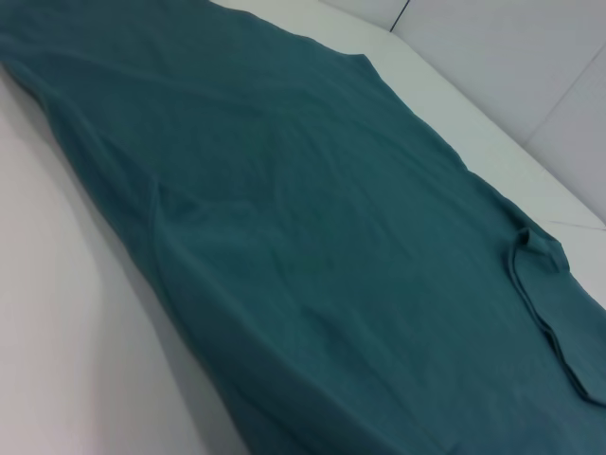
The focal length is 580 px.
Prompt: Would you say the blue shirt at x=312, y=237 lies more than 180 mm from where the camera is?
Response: Yep

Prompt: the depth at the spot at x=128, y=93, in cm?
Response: 42 cm

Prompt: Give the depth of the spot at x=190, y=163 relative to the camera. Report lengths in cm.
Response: 39 cm

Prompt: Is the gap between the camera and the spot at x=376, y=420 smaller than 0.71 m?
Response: Yep

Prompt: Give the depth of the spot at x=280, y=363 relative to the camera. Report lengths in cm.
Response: 28 cm

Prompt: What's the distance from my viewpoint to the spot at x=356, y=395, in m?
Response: 0.29 m

